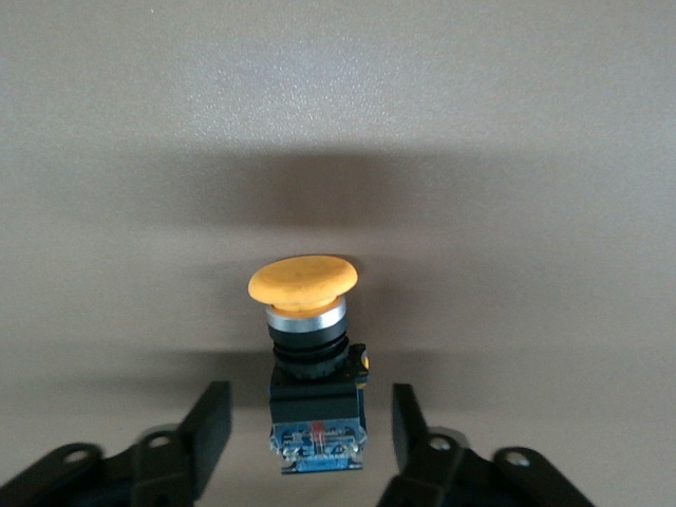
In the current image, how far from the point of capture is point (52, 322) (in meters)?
0.171

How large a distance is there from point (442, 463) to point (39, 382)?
17.5cm

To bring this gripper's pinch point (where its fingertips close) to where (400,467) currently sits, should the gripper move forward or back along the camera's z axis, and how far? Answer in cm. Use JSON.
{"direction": "back", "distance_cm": 4.2}

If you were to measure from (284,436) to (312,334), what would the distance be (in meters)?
0.044

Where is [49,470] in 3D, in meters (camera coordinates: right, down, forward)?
(-0.072, 0.054, 0.101)

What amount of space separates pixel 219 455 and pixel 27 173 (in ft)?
0.421

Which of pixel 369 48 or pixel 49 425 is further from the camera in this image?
pixel 49 425

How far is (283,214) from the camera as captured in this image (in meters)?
0.160

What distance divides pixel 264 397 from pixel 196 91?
0.422 ft

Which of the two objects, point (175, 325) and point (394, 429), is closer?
point (394, 429)

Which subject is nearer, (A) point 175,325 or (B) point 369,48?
(B) point 369,48

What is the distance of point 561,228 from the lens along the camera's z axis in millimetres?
162

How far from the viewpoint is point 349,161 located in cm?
15.5

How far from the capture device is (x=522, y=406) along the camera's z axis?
0.182 meters

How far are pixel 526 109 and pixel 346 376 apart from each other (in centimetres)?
11.9

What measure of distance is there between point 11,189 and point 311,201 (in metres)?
0.116

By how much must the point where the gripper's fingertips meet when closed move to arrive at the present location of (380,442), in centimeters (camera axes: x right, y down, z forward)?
(2.9, 2.6, 2.3)

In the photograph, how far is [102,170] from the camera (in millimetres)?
155

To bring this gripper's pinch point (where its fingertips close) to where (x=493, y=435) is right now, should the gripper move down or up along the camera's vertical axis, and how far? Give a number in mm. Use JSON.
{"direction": "down", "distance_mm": 23}

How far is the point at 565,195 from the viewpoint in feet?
0.521

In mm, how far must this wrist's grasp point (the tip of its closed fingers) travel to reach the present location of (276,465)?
50

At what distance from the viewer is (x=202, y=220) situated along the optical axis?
16.0 centimetres

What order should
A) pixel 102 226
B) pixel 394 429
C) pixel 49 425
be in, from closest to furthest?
pixel 394 429, pixel 102 226, pixel 49 425

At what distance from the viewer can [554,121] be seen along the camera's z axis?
0.152m

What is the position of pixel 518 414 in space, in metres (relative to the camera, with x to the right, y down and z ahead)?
(0.080, 0.072, 0.183)

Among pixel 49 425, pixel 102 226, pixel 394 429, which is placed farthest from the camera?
pixel 49 425

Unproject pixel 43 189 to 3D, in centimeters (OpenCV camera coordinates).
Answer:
(-11.5, -2.5, 15.7)
